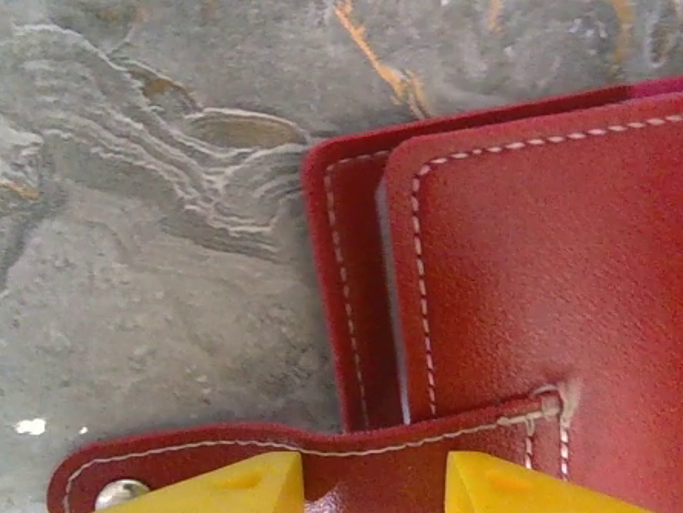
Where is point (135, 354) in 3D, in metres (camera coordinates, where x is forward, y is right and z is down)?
(0.095, -0.032, 0.015)

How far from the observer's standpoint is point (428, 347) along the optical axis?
3.35 inches

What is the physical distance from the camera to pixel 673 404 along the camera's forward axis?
9.8cm

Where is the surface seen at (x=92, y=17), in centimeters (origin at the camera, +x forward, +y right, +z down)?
(8.0, -3.3, -3.1)

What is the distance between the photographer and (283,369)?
10.2 cm

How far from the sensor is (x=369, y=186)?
0.085 m

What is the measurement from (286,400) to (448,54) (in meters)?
0.063

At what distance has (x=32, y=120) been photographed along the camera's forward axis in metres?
0.082

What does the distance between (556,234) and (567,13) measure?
4.0cm

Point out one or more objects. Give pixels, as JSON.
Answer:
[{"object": "metal snap", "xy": [120, 492]}]

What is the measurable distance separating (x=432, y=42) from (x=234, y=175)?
3.7 centimetres

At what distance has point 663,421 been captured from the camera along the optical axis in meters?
0.098

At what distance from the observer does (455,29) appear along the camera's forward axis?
0.305 ft

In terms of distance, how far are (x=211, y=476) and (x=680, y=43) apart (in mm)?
105

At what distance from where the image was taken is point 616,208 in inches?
3.29
